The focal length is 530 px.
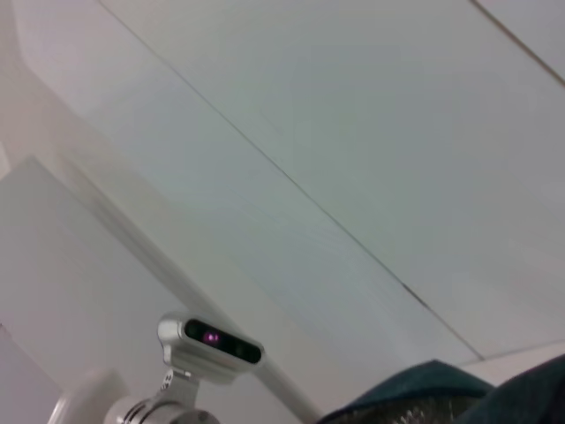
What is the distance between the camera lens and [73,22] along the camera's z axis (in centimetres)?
83.6

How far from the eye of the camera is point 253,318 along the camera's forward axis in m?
1.170

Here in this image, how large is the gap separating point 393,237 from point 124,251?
2.788ft

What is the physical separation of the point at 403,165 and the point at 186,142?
0.403 metres

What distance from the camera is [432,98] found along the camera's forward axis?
1.646 ft

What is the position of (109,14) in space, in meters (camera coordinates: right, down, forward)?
(-0.251, -0.279, 0.757)

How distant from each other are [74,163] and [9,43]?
1.019 ft

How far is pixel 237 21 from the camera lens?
1.969ft

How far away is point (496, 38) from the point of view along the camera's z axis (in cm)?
42.7

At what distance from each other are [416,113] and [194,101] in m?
0.356

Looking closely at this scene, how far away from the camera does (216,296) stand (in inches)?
48.77

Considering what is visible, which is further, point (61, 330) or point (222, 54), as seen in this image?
point (61, 330)

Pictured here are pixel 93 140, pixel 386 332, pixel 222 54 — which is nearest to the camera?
pixel 222 54

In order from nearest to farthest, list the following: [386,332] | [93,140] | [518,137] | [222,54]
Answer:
[518,137], [222,54], [386,332], [93,140]

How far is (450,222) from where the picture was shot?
0.593m

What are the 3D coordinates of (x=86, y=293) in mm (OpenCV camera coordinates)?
(-494, 196, 1322)

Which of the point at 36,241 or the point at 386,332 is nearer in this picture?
the point at 386,332

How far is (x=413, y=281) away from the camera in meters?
0.708

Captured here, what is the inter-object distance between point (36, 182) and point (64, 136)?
8.11 inches

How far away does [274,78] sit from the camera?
62.1 cm

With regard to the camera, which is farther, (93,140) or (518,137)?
(93,140)

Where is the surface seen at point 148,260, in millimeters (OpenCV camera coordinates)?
(-347, 116, 1333)

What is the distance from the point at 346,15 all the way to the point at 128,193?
2.599ft
